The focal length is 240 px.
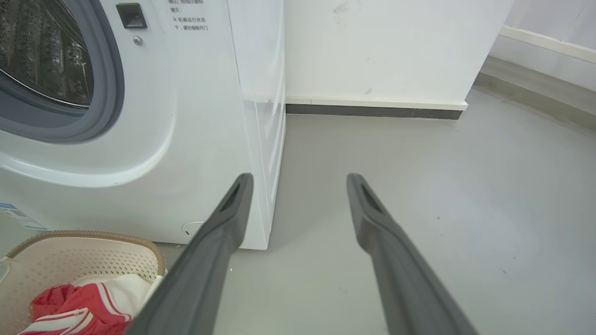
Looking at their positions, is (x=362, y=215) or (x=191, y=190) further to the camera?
(x=191, y=190)

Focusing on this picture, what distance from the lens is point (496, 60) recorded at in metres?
1.24

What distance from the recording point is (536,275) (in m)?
0.53

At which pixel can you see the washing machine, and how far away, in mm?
(195, 116), 281 mm

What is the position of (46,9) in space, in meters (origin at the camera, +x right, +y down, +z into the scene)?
(-0.552, -0.347, 0.476)

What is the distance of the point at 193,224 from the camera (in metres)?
0.47

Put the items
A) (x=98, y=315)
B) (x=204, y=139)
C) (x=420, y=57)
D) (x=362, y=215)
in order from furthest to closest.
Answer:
1. (x=420, y=57)
2. (x=98, y=315)
3. (x=204, y=139)
4. (x=362, y=215)

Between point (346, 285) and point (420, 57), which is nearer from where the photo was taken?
point (346, 285)

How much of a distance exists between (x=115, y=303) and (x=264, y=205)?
32.5 cm

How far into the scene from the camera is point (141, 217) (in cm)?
46.1

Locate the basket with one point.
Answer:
(85, 237)

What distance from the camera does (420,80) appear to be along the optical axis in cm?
83.6

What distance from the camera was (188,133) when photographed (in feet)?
0.98

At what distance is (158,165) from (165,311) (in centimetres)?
33.9

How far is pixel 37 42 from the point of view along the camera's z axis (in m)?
0.45

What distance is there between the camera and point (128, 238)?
415mm

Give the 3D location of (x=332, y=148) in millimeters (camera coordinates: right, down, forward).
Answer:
(118, -67, 828)

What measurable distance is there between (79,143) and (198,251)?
42.5cm

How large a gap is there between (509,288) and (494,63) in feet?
3.97
